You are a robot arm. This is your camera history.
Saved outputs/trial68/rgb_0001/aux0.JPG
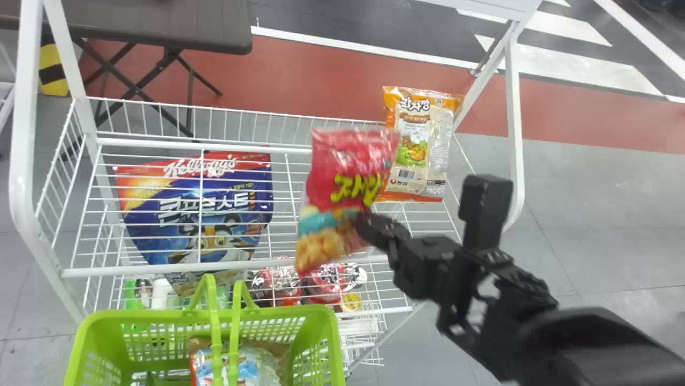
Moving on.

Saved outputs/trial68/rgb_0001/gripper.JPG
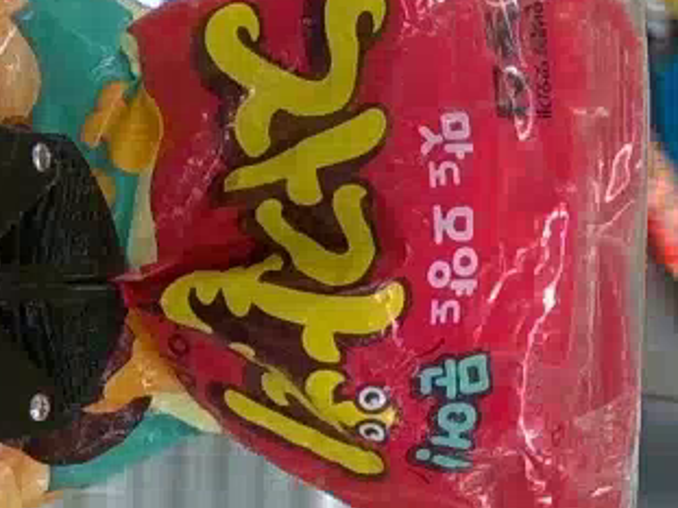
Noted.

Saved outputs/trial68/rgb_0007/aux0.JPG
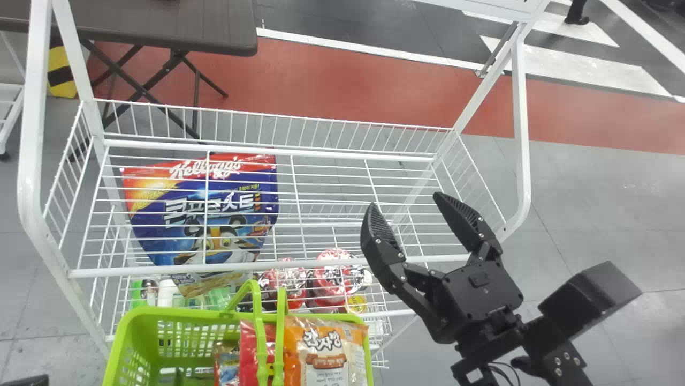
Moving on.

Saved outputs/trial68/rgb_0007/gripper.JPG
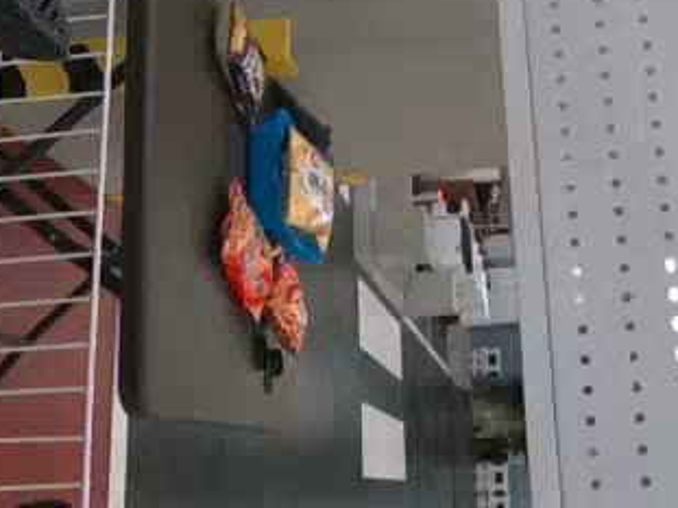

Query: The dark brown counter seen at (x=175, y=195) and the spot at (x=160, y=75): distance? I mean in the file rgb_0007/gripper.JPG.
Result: 18.4 centimeters.
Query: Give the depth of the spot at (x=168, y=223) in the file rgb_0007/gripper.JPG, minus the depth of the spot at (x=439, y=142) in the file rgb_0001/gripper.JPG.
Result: 116.8 centimeters.
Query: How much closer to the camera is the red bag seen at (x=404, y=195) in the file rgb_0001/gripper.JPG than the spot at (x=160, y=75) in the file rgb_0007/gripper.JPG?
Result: 118.1 centimeters.
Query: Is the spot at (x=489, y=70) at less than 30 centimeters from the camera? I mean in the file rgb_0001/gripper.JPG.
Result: Yes.
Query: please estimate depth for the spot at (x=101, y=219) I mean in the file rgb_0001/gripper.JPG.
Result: 17.7 centimeters.
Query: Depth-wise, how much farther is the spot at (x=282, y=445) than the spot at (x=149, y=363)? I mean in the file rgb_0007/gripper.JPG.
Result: 317.6 centimeters.
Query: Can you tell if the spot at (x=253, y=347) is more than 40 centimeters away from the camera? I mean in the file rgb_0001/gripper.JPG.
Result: No.
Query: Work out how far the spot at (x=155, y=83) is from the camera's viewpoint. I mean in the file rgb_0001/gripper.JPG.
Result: 18.9 centimeters.
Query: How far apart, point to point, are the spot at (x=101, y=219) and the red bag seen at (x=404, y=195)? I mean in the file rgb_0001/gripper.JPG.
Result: 6.1 centimeters.
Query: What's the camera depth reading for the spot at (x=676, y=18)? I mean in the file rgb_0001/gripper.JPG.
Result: 160.0 centimeters.
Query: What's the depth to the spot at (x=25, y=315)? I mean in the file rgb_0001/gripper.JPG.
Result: 15.5 centimeters.
